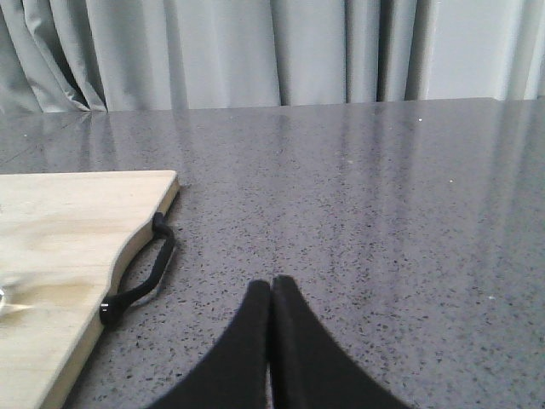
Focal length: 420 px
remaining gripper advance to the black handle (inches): 4
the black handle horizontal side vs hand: left
